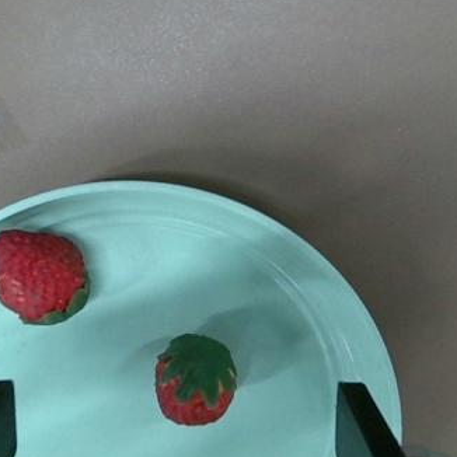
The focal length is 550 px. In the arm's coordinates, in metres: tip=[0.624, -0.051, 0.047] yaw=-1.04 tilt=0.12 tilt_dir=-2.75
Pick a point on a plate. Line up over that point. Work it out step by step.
Plate: at (181, 258)
Where the gripper would land: (187, 320)
Gap right in the picture ~ -0.002 m
Gap up in the picture ~ 0.027 m
Picture right, in the arm's axes = (cos(yaw), sin(yaw)) = (cos(-1.04), sin(-1.04)) = (0.506, -0.862)
Picture up, in the arm's axes = (-sin(yaw), cos(yaw)) = (0.862, 0.506)
Move = gap right * picture right + gap up * picture up = -0.002 * (0.506, -0.862) + 0.027 * (0.862, 0.506) = (0.022, 0.015) m
New position = tip + move = (0.624, -0.051) + (0.022, 0.015) = (0.646, -0.036) m
Length of the move = sqrt(0.022**2 + 0.015**2) = 0.027 m
Lined up before the move (within 0.02 m)? 0.027 >= 0.02, so no
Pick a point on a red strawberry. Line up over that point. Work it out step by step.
Red strawberry: at (41, 279)
Where the gripper would land: (187, 320)
Gap right in the picture ~ -0.047 m
Gap up in the picture ~ 0.029 m
Picture right, in the arm's axes = (cos(yaw), sin(yaw)) = (cos(-1.04), sin(-1.04)) = (0.506, -0.862)
Picture up, in the arm's axes = (-sin(yaw), cos(yaw)) = (0.862, 0.506)
Move = gap right * picture right + gap up * picture up = -0.047 * (0.506, -0.862) + 0.029 * (0.862, 0.506) = (0.001, 0.055) m
New position = tip + move = (0.624, -0.051) + (0.001, 0.055) = (0.625, 0.004) m
Length of the move = sqrt(0.001**2 + 0.055**2) = 0.055 m
Lined up before the move (within 0.02 m)? 0.055 >= 0.02, so no
